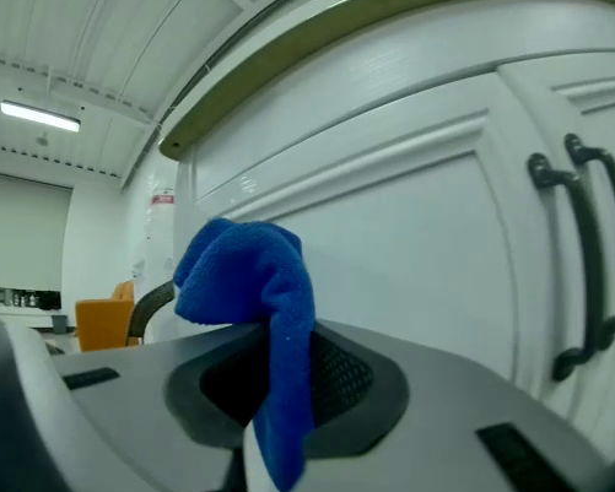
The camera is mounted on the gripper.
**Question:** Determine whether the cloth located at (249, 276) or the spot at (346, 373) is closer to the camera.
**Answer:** The nearer one is the spot at (346, 373).

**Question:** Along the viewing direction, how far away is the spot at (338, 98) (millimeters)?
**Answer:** 111 millimeters, roughly.

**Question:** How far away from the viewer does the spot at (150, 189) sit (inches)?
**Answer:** That's 35.2 inches.

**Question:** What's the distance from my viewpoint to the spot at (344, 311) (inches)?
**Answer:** Roughly 4.4 inches from the viewpoint.

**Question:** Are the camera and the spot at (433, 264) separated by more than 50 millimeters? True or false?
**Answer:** true

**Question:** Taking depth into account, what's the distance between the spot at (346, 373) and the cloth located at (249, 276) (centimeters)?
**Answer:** Looks like 6.5 centimeters.

